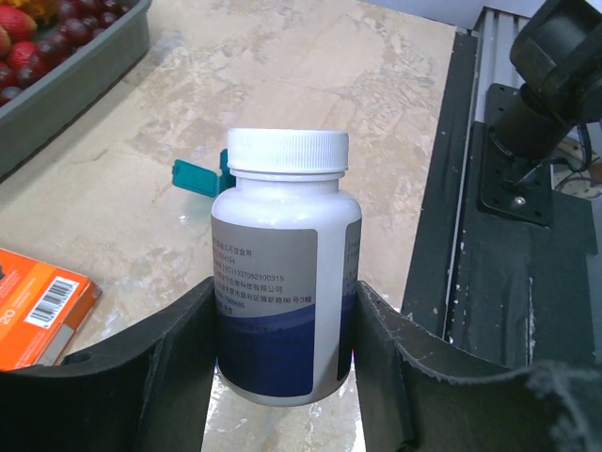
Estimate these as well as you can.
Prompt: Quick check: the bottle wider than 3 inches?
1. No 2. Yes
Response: 1.

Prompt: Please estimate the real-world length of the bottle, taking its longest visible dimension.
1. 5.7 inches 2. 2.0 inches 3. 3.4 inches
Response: 3.

